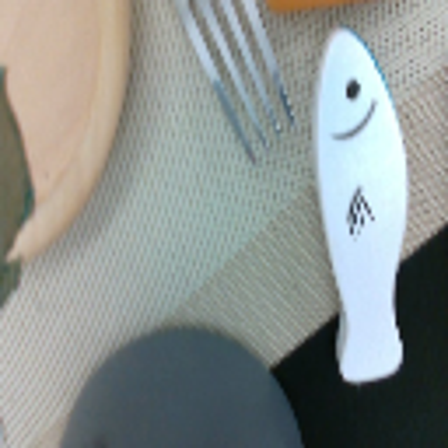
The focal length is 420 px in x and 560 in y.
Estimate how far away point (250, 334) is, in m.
0.187
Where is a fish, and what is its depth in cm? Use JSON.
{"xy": [358, 141], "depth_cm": 15.6}
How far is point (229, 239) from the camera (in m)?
0.173
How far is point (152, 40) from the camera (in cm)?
15.3
